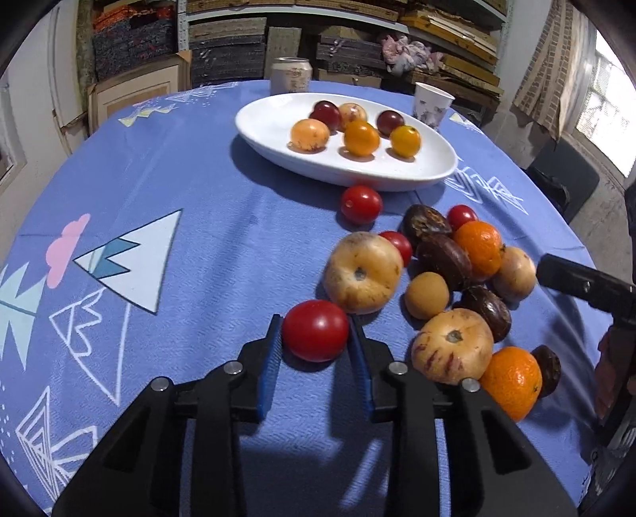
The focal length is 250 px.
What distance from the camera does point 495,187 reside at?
0.276 metres

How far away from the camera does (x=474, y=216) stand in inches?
6.85

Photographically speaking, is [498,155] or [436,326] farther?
[498,155]

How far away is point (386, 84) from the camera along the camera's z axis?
108.7 centimetres

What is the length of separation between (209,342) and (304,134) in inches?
7.81

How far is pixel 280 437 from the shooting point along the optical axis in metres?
0.094

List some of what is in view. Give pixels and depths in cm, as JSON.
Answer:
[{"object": "white dish", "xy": [274, 118], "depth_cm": 27.1}, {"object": "bench", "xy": [198, 206], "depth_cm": 18.1}, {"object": "red tomato", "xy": [315, 330], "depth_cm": 10.4}]

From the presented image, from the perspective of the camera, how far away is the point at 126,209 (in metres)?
0.174

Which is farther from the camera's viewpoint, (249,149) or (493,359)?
(249,149)

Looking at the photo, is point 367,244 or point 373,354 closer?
point 373,354

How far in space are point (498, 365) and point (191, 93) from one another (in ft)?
2.076

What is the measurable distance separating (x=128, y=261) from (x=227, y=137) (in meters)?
0.197

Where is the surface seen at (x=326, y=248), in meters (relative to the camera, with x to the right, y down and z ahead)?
(0.009, -0.009, 0.166)

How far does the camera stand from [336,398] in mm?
108

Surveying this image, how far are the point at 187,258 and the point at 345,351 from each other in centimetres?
11.7

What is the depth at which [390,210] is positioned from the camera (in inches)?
7.88

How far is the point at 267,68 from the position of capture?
0.967 meters

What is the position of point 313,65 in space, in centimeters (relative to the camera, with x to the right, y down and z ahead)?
(-0.3, -108.3, 102.8)
